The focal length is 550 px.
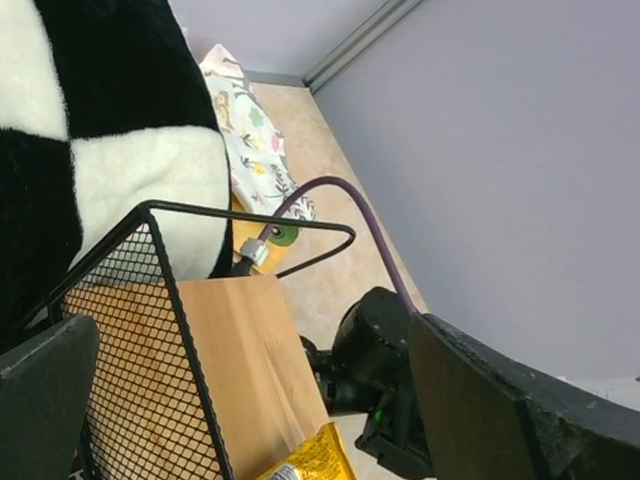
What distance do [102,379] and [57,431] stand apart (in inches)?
5.37

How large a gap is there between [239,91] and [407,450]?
47.3 centimetres

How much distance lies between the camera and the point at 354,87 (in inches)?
37.38

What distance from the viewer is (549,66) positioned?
797 mm

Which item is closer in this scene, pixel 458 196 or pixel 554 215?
pixel 554 215

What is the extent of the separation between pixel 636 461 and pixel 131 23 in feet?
1.18

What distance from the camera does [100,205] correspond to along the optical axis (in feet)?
0.97

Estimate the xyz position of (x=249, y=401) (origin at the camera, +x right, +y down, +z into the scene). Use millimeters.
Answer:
(-39, 88, 294)

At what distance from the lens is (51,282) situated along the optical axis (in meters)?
0.29

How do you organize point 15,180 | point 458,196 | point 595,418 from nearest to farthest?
point 595,418, point 15,180, point 458,196

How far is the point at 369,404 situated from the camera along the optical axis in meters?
0.46

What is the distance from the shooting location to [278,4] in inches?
28.67

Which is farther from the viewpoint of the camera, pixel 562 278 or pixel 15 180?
pixel 562 278

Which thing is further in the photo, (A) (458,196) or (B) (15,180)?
(A) (458,196)

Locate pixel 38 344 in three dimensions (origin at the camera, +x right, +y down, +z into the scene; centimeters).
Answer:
(-5.9, 2.2, 10.7)

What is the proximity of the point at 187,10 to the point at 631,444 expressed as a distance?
0.67 metres

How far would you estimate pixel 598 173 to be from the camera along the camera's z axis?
2.582ft

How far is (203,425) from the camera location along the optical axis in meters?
0.26

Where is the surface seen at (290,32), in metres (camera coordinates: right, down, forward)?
(-0.045, -0.305, 0.809)

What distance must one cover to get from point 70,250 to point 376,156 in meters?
0.72

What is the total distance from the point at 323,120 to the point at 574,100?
36.0 cm

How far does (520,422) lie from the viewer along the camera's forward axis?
0.09 m

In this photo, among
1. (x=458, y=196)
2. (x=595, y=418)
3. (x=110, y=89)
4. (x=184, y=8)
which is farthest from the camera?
(x=458, y=196)
